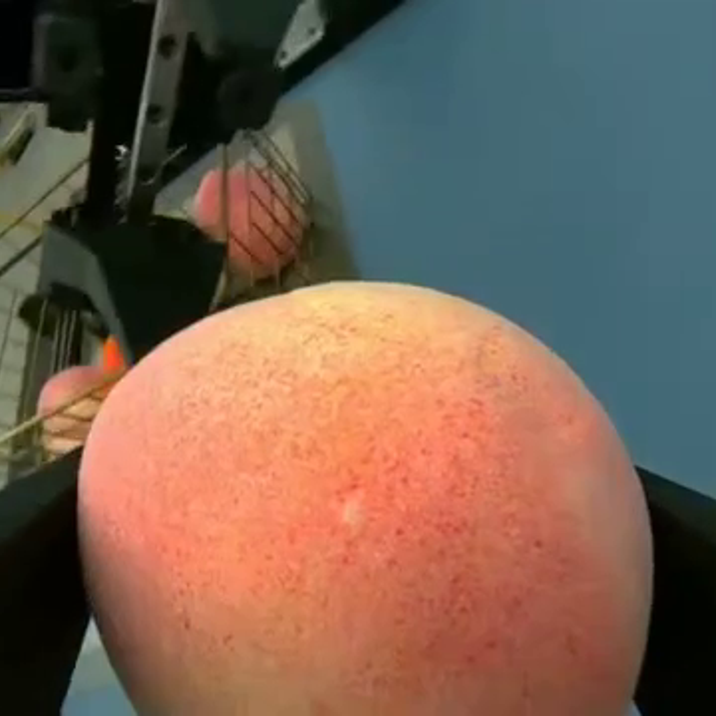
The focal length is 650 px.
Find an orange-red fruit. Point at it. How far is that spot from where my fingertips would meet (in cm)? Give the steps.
Where the fingertips would meet: pixel (331, 477), depth ≈ 11.0 cm
Orange-red fruit: pixel (366, 534), depth ≈ 6.5 cm
Forward = object depth − fingertip depth = 6.5 − 11.0 = -4.5 cm
Right of the fingertips ≈ -0.1 cm
Down from the fingertips ≈ -0.2 cm
Distance = √(forward² + right² + down²) = √((-4.5)² + (-0.1)² + (-0.2)²) = 4.5 cm
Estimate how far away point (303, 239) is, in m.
0.458
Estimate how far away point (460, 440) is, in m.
0.067
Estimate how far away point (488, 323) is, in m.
0.078
